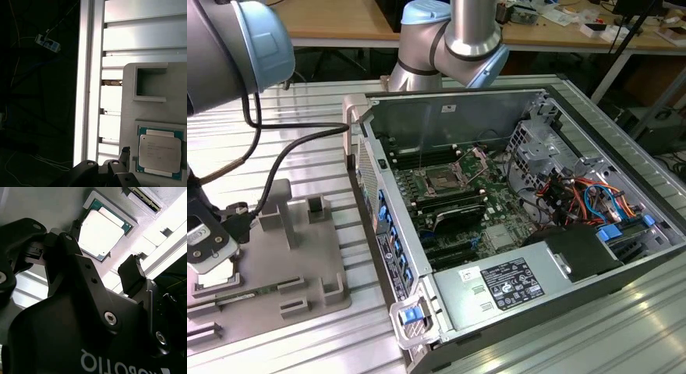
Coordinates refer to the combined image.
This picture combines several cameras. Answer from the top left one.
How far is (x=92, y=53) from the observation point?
201 mm

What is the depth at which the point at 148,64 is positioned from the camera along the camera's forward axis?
157 millimetres

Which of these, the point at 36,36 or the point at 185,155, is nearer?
the point at 185,155

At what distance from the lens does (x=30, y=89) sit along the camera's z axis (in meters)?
1.14

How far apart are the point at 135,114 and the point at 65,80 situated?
0.88 m

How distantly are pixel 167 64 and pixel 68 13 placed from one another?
1.03 m

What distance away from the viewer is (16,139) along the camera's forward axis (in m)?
1.19

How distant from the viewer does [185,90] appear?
155mm

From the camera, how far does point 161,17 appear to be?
170 millimetres

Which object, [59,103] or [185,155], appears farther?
[59,103]

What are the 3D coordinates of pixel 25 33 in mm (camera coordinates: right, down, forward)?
(-527, -461, 1180)

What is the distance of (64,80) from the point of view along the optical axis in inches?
40.29

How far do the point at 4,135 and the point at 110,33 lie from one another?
1.35m

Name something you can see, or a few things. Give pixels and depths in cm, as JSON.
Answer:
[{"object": "cpu", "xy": [160, 153], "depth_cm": 15.9}]

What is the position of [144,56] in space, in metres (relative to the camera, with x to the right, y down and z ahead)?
(0.058, -0.042, 0.176)

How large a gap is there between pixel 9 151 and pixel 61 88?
2.303 ft

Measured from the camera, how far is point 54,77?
1.06 m

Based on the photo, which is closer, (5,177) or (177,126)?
(177,126)
